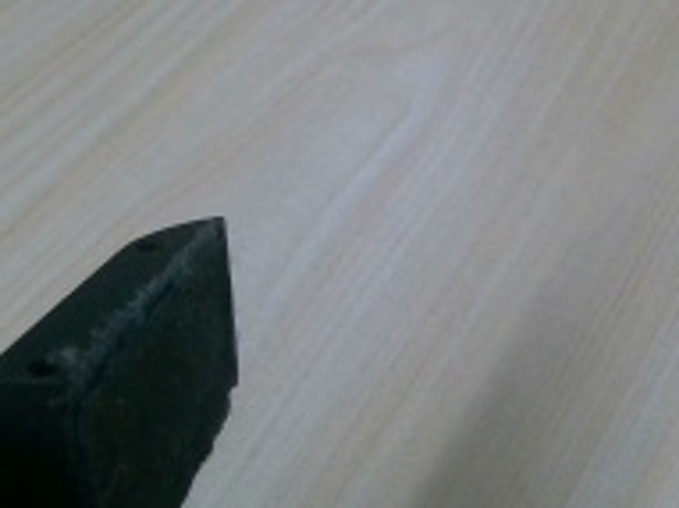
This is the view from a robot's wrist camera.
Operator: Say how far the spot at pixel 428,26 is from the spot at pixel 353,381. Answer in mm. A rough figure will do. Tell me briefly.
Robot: About 104 millimeters, straight-line.
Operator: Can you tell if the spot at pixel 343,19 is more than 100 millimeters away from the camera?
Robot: yep
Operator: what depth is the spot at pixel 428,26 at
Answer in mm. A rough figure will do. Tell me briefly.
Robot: About 215 millimeters.
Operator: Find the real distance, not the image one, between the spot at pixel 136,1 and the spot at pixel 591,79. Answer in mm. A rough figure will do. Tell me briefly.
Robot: Somewhere around 130 millimeters.
